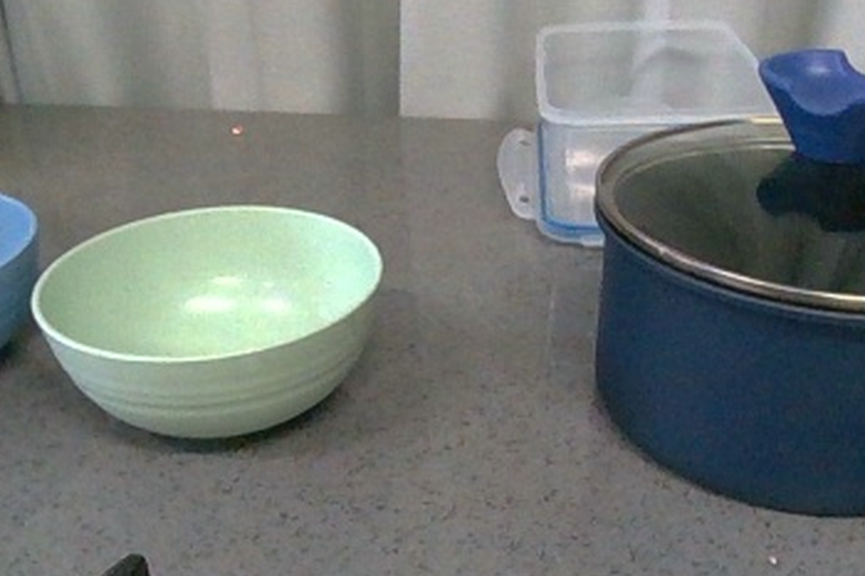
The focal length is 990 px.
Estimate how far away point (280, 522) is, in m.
0.346
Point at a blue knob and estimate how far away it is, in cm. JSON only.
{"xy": [839, 110], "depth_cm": 32.8}
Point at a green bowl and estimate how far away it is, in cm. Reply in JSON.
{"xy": [218, 320], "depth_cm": 44.2}
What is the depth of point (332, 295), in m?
0.435
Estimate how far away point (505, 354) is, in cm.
44.5
